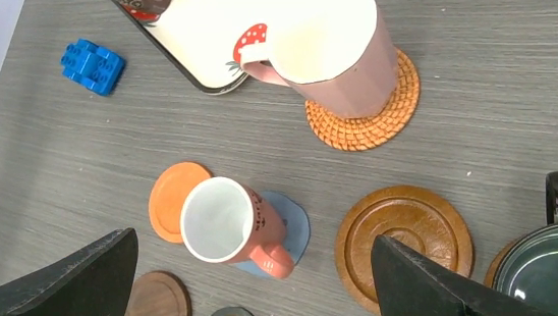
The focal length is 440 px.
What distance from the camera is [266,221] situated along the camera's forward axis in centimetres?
35.3

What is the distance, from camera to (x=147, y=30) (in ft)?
1.829

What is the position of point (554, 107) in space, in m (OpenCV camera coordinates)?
(0.211, -0.038, 0.349)

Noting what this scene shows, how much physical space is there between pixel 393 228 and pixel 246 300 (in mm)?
155

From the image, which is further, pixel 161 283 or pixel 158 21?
pixel 158 21

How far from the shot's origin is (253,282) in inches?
16.41

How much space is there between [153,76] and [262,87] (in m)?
0.160

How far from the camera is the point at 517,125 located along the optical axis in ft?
1.168

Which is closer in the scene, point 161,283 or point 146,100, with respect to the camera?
point 161,283

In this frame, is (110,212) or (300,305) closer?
(300,305)

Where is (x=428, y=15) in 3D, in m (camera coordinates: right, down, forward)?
(0.135, -0.128, 0.415)

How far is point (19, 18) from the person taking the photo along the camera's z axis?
2.396 ft

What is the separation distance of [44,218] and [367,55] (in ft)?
1.598

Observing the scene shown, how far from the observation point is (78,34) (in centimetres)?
64.4

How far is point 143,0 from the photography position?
53.6cm

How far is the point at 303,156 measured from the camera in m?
0.430

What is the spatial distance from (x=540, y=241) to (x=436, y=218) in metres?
0.106
